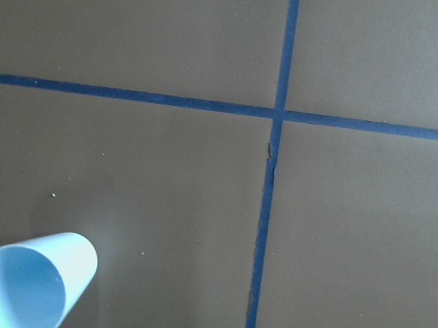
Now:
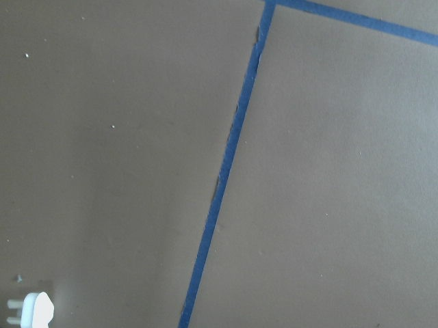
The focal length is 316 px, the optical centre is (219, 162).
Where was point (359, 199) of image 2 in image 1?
[372, 257]
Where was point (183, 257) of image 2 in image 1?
out of view
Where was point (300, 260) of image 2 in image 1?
out of view
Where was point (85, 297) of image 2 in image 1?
out of view
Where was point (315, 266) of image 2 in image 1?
out of view
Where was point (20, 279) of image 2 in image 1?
out of view
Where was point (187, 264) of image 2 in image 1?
out of view
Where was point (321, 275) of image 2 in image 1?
out of view
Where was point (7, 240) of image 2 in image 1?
out of view
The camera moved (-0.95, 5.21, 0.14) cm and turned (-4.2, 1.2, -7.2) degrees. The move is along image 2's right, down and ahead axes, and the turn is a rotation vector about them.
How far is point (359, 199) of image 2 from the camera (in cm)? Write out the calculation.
In image 1: (372, 257)
Lens distortion: small
With the camera's turn undone = (372, 257) rotated by (4.2, -1.2, 7.2) degrees = (350, 249)
Parallax in y = 249 - 199 = 50 px
Pixels from centre = 249 - 162 = 87 px
Depth = (focal length × move down - pixels from centre × move ahead) / parallax = (316 × 5.21 - 87 × 0.14) / 50 = (1646.36 - 12.18) / 50 = 1634.18 / 50 = 32.7 cm
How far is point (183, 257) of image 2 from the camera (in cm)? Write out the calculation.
In image 1: out of view, so can't triangulate
Depth by eye ≈ 32.9 cm
